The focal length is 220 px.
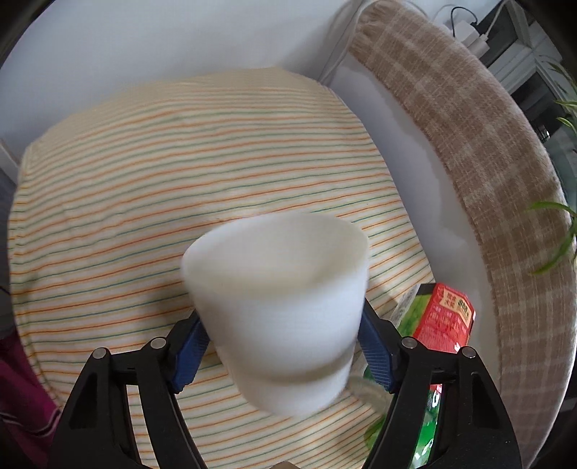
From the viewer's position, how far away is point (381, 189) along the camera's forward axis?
0.233 m

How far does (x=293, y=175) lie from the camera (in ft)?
0.648

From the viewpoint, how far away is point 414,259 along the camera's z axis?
21.8cm

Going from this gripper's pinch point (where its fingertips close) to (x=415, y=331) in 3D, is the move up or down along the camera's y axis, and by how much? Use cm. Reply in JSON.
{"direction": "down", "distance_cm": 2.3}

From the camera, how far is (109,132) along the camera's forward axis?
14.9 centimetres

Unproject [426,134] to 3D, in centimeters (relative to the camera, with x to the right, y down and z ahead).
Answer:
(17.5, -12.9, 21.0)

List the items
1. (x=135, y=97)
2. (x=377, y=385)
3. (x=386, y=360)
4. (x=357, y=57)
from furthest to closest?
(x=357, y=57) → (x=135, y=97) → (x=377, y=385) → (x=386, y=360)

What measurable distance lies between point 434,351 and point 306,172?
18.0cm

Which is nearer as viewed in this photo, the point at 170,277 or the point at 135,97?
the point at 170,277

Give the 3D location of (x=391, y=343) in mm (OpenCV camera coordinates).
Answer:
(41, 40, 72)

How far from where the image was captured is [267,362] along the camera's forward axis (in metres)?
0.075

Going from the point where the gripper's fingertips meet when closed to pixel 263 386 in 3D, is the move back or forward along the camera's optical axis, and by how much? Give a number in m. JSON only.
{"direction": "back", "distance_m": 0.046}

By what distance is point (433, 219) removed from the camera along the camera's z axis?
24.0 cm

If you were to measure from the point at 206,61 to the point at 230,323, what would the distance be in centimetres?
35.5

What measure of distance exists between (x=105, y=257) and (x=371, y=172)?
275 mm

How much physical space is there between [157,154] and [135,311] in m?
0.130

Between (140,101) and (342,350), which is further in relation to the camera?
(140,101)

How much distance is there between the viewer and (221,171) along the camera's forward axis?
0.576 feet

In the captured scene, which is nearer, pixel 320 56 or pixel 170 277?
pixel 170 277

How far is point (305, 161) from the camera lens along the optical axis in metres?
0.208

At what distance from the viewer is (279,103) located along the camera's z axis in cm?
22.7

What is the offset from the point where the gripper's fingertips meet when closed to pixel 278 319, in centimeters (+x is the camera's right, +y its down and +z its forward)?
(-0.3, -1.2, -6.2)

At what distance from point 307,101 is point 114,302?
29.7cm

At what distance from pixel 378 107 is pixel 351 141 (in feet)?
0.301

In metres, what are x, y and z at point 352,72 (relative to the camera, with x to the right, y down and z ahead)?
(0.109, -0.268, 0.270)

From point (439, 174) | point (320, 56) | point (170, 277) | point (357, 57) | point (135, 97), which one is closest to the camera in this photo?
point (170, 277)

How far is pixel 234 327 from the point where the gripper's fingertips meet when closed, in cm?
6.1
